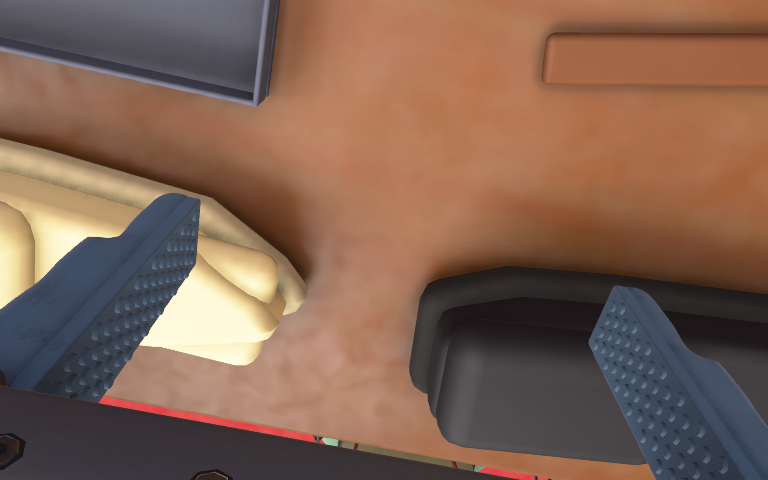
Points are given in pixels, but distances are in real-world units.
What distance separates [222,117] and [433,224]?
13.5 centimetres

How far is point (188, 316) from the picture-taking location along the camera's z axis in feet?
0.98

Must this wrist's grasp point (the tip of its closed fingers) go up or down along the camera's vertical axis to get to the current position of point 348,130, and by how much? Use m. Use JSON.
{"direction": "up", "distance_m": 0.070}

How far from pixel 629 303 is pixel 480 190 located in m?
0.19

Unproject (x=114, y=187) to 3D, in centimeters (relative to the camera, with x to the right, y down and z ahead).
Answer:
(-14.8, -2.9, 30.8)

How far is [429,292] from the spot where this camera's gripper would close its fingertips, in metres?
0.19

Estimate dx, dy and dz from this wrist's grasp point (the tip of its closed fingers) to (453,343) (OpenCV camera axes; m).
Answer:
(0.031, 0.045, 0.143)

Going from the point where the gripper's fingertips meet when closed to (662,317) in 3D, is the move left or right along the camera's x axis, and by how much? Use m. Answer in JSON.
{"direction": "right", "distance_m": 0.063}

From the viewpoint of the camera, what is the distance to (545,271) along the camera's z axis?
0.34m

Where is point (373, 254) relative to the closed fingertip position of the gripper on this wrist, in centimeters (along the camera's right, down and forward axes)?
(-1.2, 0.0, 19.5)

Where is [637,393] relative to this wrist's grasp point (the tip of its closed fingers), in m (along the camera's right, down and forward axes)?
(0.053, 0.026, -0.023)

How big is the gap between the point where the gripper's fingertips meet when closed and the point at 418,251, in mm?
194

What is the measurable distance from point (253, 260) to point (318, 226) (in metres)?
0.05

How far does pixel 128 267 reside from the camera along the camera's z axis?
0.11 meters

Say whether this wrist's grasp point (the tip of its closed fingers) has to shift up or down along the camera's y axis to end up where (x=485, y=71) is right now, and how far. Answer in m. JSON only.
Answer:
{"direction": "up", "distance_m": 0.098}

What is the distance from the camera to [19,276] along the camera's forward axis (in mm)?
280

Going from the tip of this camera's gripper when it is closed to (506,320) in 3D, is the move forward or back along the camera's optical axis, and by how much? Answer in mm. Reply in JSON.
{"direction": "forward", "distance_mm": 154}

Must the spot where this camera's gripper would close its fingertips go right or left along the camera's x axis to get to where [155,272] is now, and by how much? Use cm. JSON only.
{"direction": "left", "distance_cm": 5.4}

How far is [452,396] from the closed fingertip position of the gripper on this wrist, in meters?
0.17

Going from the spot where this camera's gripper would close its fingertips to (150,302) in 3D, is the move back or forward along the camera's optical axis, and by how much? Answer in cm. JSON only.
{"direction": "back", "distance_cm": 3.1}
